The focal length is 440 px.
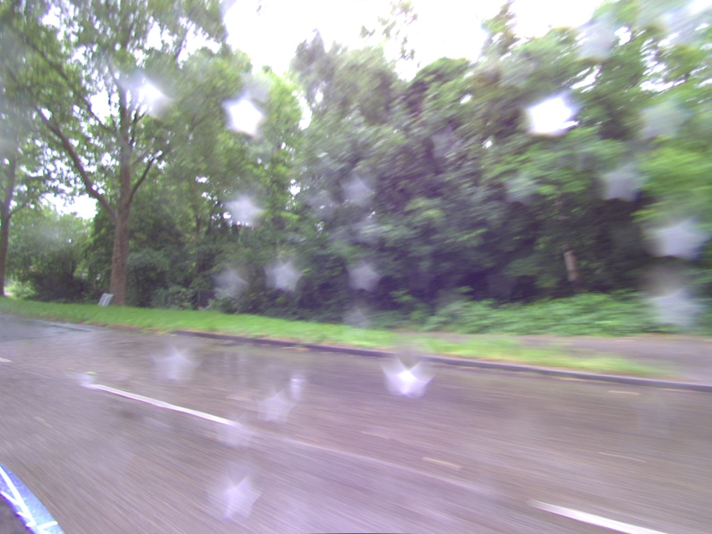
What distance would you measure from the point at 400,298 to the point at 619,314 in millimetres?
7148

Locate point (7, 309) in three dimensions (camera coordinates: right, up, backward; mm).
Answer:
(-13853, -1621, -17889)

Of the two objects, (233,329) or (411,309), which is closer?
(233,329)

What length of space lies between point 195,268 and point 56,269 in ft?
46.3

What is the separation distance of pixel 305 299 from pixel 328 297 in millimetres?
1044

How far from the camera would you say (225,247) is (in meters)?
29.9

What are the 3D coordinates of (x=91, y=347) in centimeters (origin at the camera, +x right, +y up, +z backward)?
(-515, -152, -876)

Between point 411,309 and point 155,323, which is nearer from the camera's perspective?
point 155,323

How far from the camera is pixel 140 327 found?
11993 mm

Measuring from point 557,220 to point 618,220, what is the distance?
2.20 meters

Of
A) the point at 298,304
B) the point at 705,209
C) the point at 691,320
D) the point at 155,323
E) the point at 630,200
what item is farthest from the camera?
the point at 298,304

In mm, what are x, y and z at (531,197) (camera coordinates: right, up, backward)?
(5111, 1963, -12786)

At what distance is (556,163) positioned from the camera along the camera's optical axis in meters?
11.7

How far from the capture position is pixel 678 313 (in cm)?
969

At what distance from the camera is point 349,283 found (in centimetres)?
1673

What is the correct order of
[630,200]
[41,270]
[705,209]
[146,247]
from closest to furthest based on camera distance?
[705,209] < [630,200] < [146,247] < [41,270]

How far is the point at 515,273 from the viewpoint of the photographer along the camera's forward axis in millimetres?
13460

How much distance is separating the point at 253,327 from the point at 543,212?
10.2m

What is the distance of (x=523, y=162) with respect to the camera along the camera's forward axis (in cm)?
1189

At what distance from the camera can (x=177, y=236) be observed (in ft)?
110

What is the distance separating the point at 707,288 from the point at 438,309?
678 centimetres

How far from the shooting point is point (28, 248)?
123 ft

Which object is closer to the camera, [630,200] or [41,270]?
[630,200]
